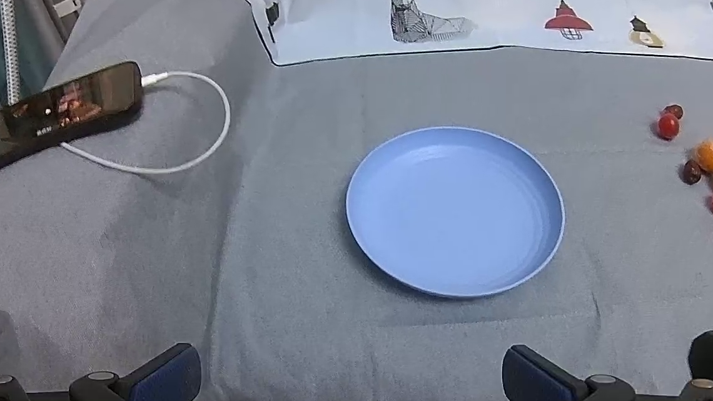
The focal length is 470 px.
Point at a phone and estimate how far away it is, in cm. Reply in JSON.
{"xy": [106, 99], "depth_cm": 32.1}
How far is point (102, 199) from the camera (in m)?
0.29
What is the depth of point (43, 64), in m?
0.73
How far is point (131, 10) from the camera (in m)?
0.43
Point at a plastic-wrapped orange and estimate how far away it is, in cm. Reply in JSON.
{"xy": [710, 156], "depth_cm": 41.8}
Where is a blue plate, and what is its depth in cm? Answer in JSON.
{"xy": [456, 212], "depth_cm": 43.3}
